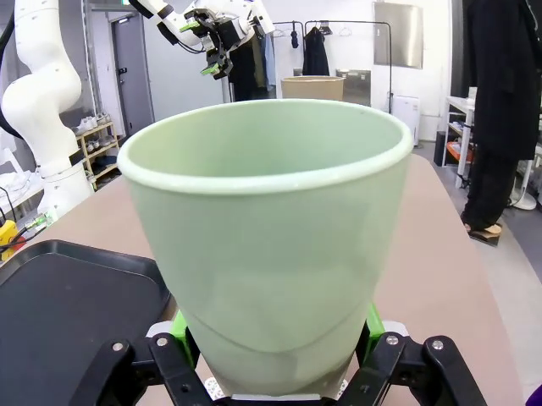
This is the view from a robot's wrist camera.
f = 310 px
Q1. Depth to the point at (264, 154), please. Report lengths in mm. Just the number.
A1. 125

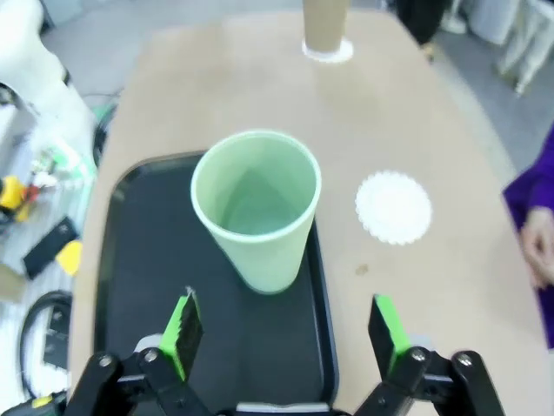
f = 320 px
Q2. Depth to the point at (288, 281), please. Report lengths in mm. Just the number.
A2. 309

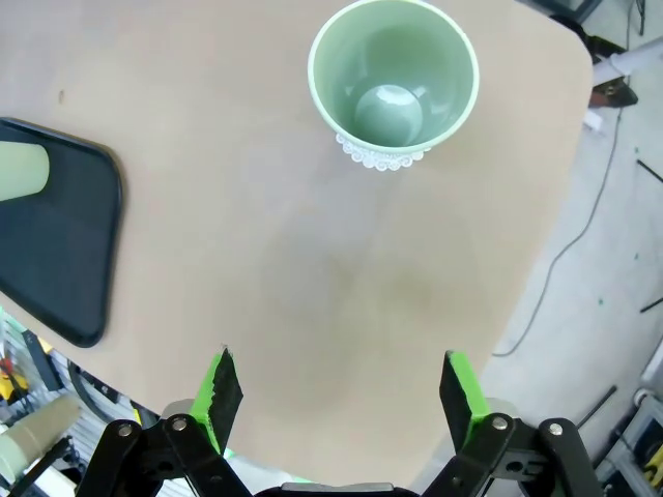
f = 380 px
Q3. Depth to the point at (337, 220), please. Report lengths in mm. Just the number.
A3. 348

